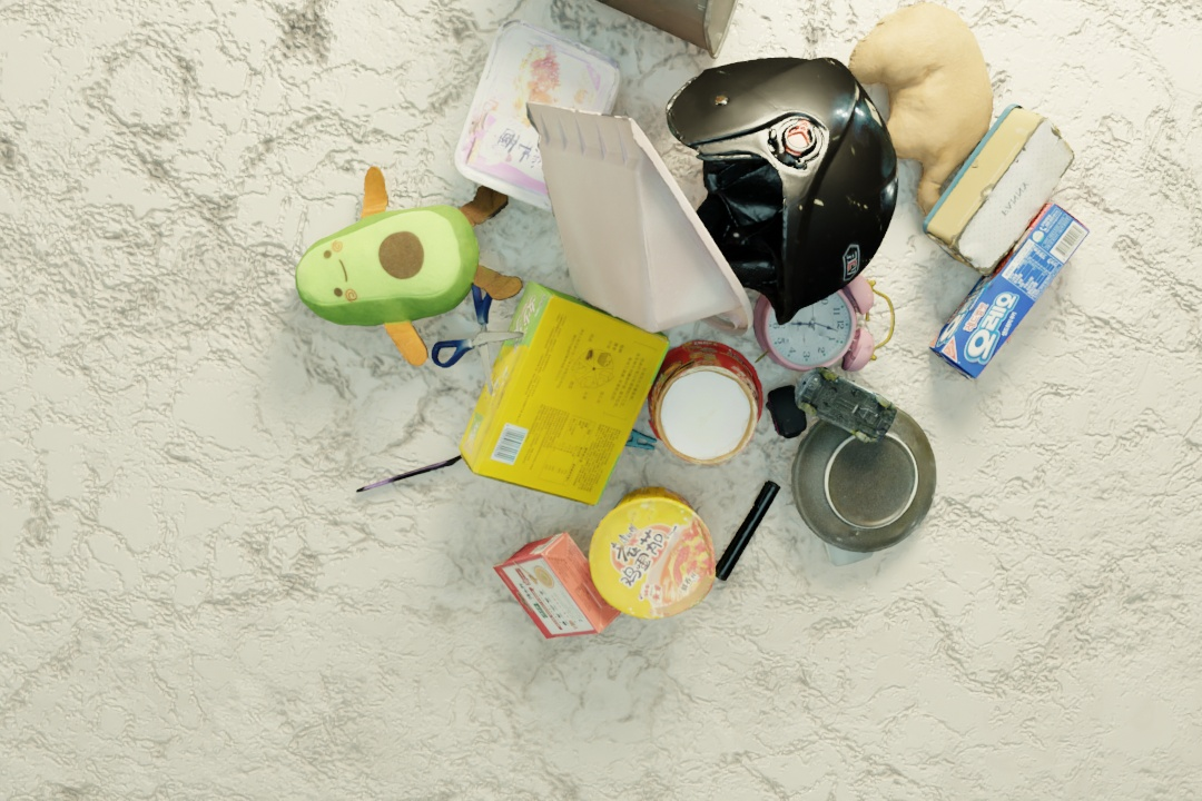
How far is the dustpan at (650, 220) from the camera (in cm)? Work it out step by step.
Opposite edges: (538, 104), (677, 327)
Real span ≈ 26.1 cm
Span in the image = √((677 - 538)² + (327 - 104)²) = 263 px
Focal length ≈ 1020 px
Distance = focal length × real span / span in the image = 1020 × 26.1 / 263 = 101.2 cm
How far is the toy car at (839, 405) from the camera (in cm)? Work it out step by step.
Opposite edges: (797, 381), (890, 428)
Real span ≈ 11.5 cm
Span in the image = √((890 - 797)² + (428 - 381)²) = 104 px
Distance = focal length × real span / span in the image = 1020 × 11.5 / 104 = 112.8 cm
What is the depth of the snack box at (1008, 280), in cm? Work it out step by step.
Opposite edges: (1067, 213), (950, 365)
Real span ≈ 21.5 cm
Span in the image = √((1067 - 950)² + (365 - 213)²) = 192 px
Distance = focal length × real span / span in the image = 1020 × 21.5 / 192 = 114.2 cm
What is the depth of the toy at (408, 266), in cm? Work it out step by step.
Opposite edges: (362, 201), (522, 286)
Real span ≈ 19.3 cm
Span in the image = √((522 - 362)² + (286 - 201)²) = 181 px
Distance = focal length × real span / span in the image = 1020 × 19.3 / 181 = 108.8 cm
